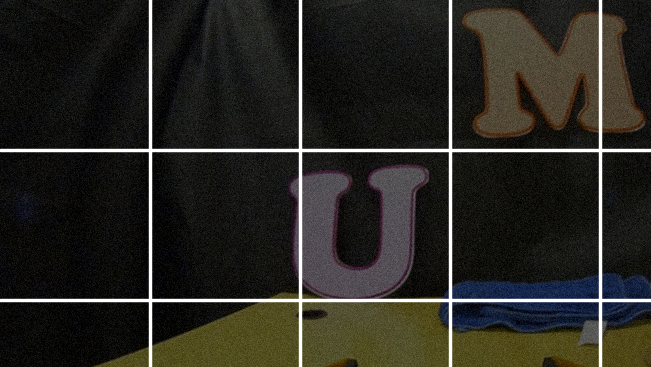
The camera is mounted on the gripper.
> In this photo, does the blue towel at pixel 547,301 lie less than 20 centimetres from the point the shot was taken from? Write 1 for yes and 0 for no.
0
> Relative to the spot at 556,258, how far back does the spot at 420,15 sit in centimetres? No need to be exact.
about 12 centimetres
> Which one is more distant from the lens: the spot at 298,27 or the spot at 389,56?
the spot at 298,27
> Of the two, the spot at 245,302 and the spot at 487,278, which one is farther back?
the spot at 245,302
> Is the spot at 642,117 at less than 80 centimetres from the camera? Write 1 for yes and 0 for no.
1
